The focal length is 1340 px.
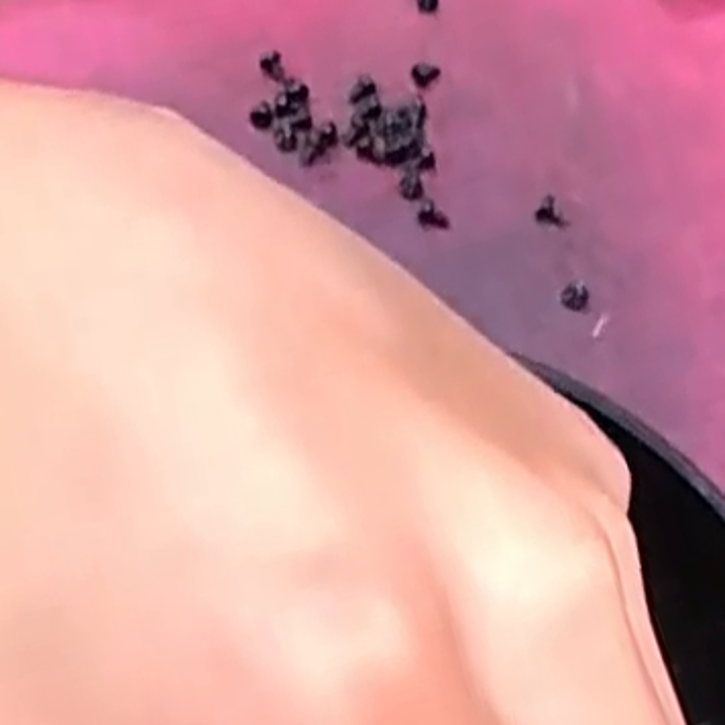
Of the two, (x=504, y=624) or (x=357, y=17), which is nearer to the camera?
(x=504, y=624)

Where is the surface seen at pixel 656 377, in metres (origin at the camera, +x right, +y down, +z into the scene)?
(0.058, 0.003, 0.260)

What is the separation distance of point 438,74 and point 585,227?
5.0cm

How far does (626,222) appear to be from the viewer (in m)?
0.278

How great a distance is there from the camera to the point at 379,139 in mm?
288

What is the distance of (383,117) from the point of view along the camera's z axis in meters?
0.290

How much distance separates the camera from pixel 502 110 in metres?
0.293

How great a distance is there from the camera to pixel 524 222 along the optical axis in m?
0.275

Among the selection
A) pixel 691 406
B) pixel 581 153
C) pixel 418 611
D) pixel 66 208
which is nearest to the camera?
pixel 418 611

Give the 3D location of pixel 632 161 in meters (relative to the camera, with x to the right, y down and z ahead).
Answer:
(0.058, -0.043, 0.286)

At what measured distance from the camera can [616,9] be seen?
1.003 feet

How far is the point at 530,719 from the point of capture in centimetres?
12.4

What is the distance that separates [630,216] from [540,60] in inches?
1.80

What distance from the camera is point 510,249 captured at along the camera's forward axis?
0.893 feet

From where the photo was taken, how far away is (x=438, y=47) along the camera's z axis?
0.984ft

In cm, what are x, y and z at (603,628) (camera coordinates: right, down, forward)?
(2.3, 2.5, 12.7)

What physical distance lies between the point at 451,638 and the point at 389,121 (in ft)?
0.617

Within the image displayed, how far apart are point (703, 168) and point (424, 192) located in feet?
0.198

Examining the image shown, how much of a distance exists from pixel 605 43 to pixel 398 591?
21.4 cm

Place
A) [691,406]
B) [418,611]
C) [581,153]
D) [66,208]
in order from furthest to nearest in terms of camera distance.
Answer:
[581,153] → [691,406] → [66,208] → [418,611]

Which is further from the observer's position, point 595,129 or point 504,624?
point 595,129
